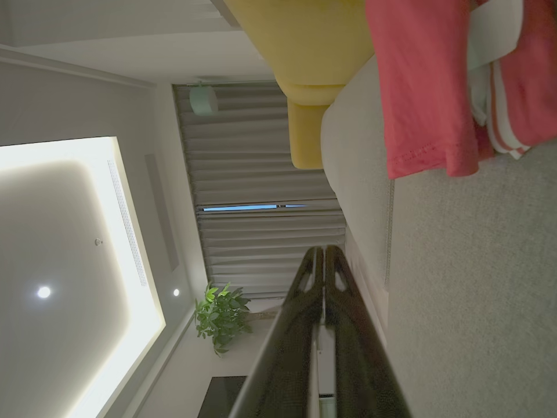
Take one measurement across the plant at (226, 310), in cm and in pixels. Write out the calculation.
Physical size ≈ 67.2 cm
Endpoints: (198, 334), (243, 297)
Size in the image = √((243 − 198)² + (334 − 297)²) = 58 px
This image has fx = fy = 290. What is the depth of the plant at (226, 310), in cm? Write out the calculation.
Distance = focal length × physical size / size in the image = 290 × 67.2 / 58 = 336.0 cm
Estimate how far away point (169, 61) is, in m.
2.14
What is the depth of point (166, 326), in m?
3.55
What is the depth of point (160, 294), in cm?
354.7
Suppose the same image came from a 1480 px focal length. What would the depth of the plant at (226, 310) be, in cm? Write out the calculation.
Distance = focal length × physical size / size in the image = 1480 × 67.2 / 58 = 1714.8 cm
